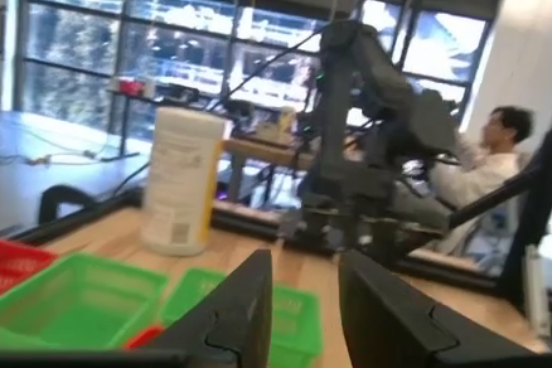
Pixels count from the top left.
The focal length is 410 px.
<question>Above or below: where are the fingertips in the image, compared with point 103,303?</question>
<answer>The fingertips appear above point 103,303 in the image.</answer>
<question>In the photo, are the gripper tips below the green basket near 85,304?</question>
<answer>No.</answer>
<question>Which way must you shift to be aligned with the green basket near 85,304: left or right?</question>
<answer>Easy: left.</answer>
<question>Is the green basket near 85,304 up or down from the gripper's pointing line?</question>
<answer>Go down.</answer>
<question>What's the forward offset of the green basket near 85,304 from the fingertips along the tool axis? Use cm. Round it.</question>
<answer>Something like 27 centimeters.</answer>
